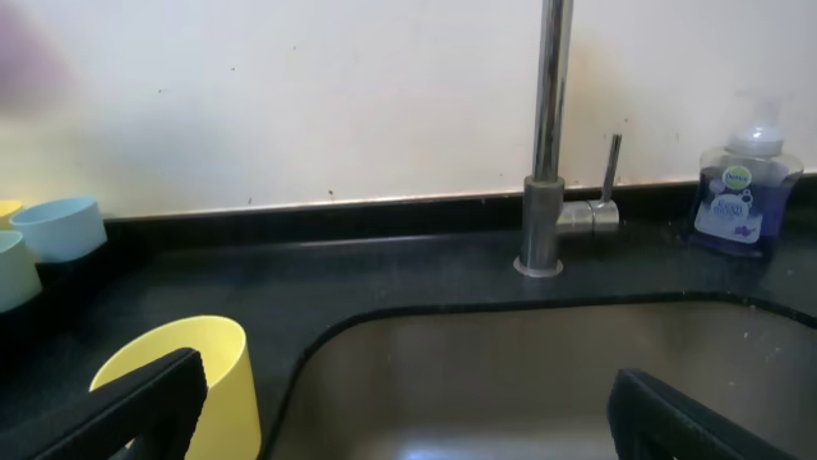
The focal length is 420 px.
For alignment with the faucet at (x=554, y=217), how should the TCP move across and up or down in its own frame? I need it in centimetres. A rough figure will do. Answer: right 13 centimetres, down 9 centimetres
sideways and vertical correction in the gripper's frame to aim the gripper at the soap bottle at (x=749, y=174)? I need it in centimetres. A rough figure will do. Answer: right 32 centimetres, down 6 centimetres
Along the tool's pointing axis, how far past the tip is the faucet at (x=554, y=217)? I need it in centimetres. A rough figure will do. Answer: about 28 centimetres
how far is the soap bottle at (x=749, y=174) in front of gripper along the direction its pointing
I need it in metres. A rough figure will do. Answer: about 0.31 metres
